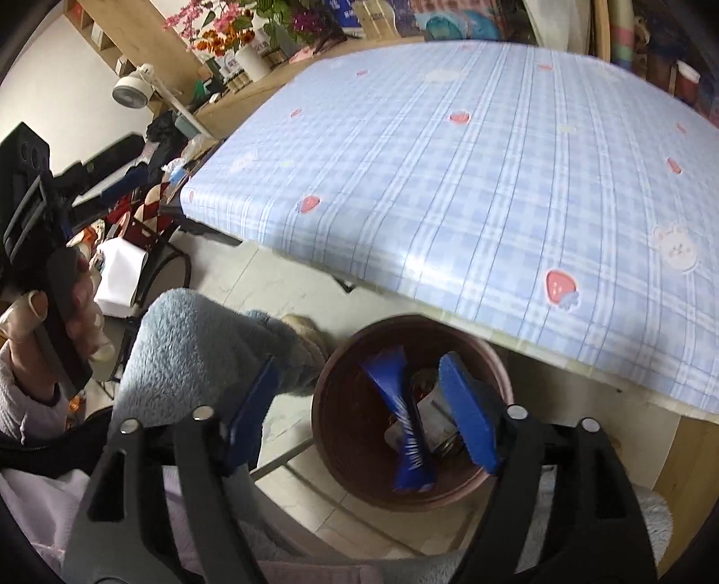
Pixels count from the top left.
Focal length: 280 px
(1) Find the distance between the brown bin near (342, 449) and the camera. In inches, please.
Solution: 13.8 inches
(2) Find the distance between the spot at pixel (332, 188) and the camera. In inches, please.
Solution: 11.4 inches
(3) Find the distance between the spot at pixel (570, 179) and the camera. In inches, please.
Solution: 7.4 inches
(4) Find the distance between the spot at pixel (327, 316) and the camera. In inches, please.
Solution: 31.9 inches
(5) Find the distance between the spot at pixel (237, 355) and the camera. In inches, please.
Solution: 14.0 inches
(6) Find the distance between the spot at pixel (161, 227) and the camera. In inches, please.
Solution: 56.3 inches
